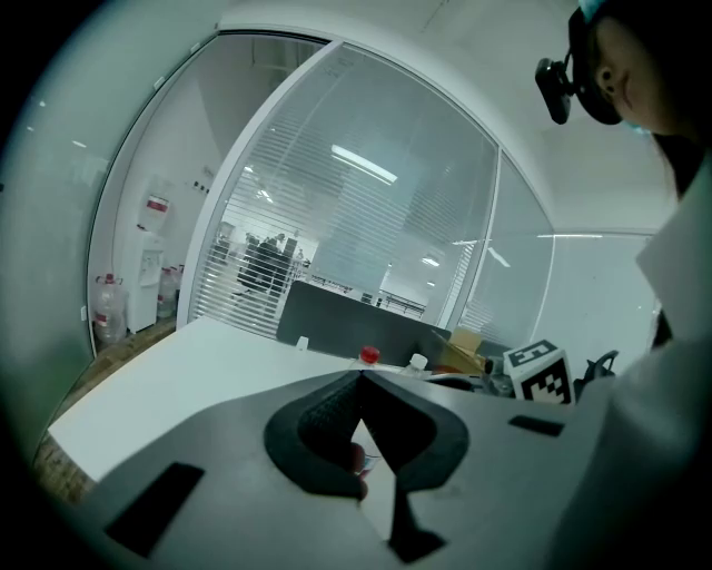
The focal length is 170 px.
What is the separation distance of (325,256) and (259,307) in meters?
0.323

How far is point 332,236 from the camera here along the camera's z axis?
647 millimetres

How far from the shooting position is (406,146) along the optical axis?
2.131 ft

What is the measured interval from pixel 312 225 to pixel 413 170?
0.539 metres

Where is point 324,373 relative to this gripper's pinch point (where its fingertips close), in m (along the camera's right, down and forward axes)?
(-0.122, 0.236, 0.401)

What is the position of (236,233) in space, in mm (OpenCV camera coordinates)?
(-462, -200, 536)

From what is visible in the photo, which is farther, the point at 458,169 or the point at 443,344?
the point at 458,169

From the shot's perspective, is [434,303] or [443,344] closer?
[443,344]

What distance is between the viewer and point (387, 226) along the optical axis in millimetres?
701

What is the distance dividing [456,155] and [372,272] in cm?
84.4

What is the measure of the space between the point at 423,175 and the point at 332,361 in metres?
0.928

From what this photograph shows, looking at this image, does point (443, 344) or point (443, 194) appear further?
point (443, 194)

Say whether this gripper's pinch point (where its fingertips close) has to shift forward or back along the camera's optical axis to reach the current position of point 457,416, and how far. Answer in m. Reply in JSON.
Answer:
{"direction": "back", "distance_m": 0.061}

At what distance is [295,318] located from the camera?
580mm

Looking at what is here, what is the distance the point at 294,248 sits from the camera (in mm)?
612

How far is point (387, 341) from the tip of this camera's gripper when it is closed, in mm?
633

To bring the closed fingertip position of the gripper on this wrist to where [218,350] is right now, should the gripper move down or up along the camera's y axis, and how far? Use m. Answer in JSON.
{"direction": "down", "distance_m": 0.133}

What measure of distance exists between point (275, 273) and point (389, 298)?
49.9 cm

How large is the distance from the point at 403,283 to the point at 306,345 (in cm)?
49.7

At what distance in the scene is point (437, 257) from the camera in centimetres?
78.9

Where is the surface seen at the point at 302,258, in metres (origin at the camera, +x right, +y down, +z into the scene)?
(-0.220, -0.106, 0.627)

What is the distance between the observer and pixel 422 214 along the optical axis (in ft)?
2.391

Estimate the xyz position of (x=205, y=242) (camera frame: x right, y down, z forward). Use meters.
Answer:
(-0.563, -0.161, 0.478)

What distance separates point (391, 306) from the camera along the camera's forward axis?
2.515ft

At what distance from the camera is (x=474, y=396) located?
0.201 ft
